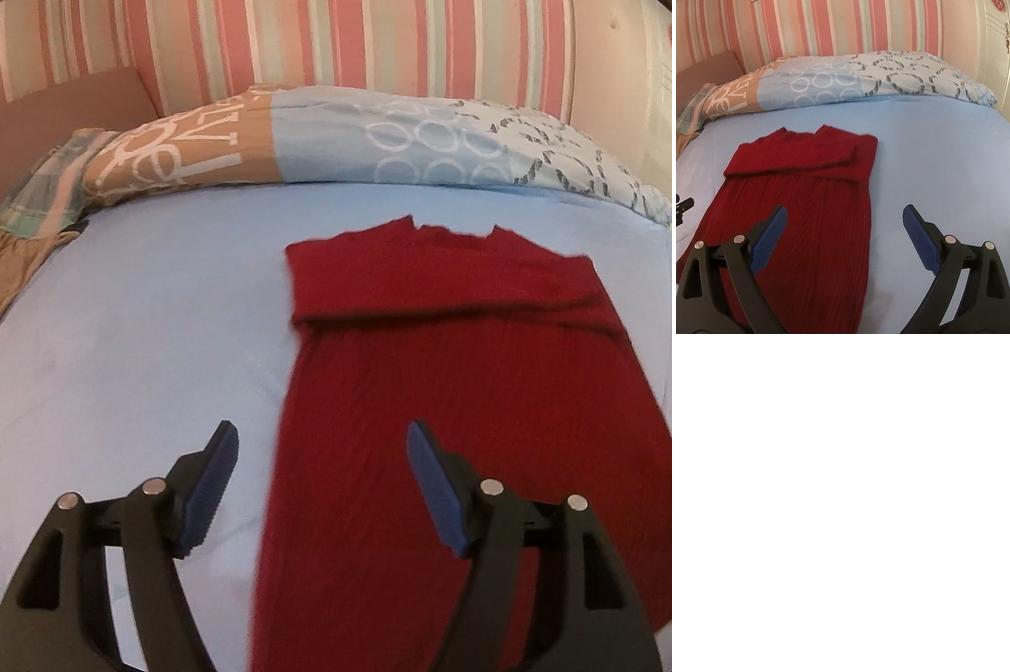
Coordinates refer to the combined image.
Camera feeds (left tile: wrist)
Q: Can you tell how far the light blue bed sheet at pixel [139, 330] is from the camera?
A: Close to 0.324 meters.
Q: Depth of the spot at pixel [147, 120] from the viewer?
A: The depth is 1.131 meters.
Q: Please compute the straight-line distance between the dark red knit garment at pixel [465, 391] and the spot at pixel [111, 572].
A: Somewhere around 0.320 meters.
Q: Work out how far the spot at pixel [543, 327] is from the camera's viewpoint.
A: Around 0.292 meters.
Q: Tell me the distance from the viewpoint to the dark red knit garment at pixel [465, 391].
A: Estimated at 0.247 meters.
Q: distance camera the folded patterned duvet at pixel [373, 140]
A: The camera is 0.539 meters from the folded patterned duvet at pixel [373, 140].
